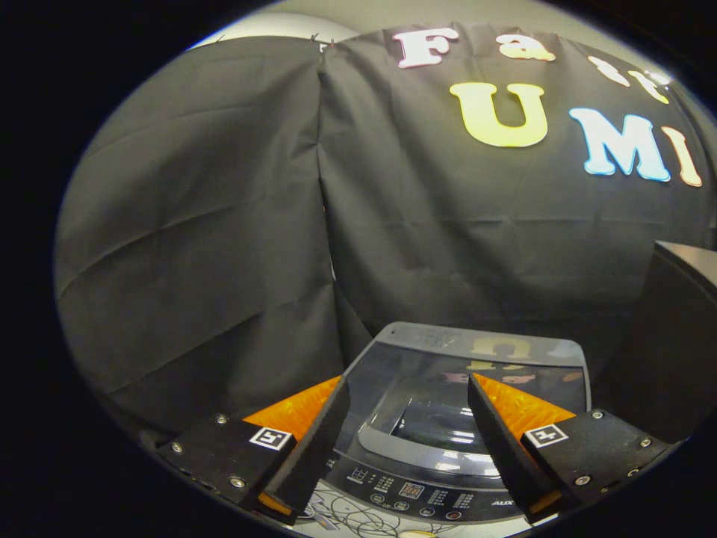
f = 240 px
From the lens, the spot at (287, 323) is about 74 cm away.
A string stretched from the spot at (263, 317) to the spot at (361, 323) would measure 39 cm.
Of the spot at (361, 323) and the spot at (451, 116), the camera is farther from the spot at (361, 323).
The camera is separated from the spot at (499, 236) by 65 cm.
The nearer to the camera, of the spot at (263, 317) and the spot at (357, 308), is the spot at (263, 317).
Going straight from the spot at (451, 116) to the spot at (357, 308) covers 84 cm.
